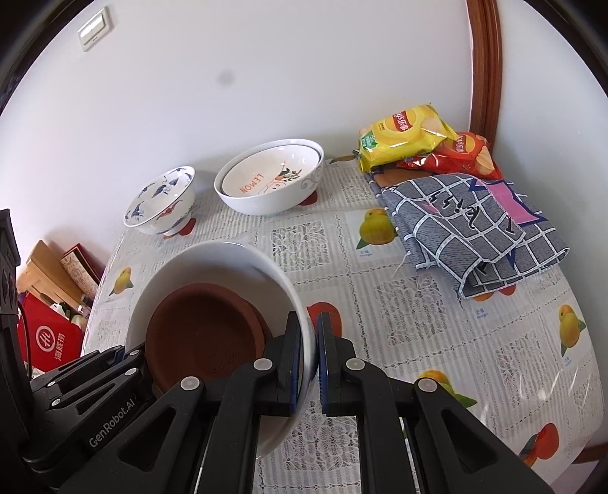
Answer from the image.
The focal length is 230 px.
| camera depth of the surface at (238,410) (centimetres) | 5.5 |
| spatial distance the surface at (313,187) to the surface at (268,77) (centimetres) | 25.3 |
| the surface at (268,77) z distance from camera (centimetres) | 34.6 |
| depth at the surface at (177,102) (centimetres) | 34.3 |
